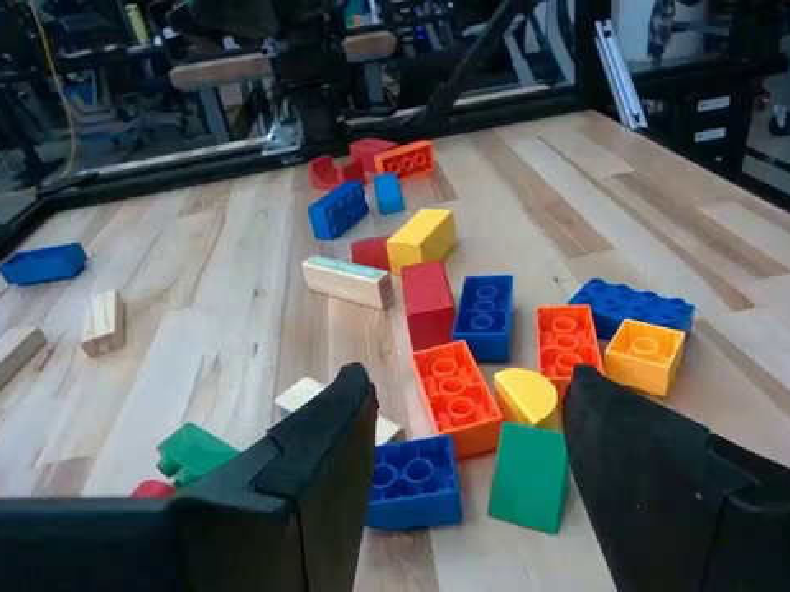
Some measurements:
Scanning upward from the bottom edge of the image, which of the orange block near (455, 393) or the green block near (529, 492) do you hit first?
1) the green block
2) the orange block
1

Would moving the green block near (529, 492) leftward in the camera view bring it horizontally closer to the small red plastic block near (371, 247)?
1) no
2) yes
2

Could the gripper sweep through the whole right half of the photo and hit the green block near (529, 492)?
1) no
2) yes
2

If y grows downward from the top of the photo, does the orange block near (455, 393) have a bigger y than the small red plastic block near (371, 247)?
1) no
2) yes
2

With only the camera's flash lighting them and equally reflective surfaces, which should I tell someone will look dimmer, the small red plastic block near (371, 247) or the orange block near (455, 393)?
1) the small red plastic block
2) the orange block
1

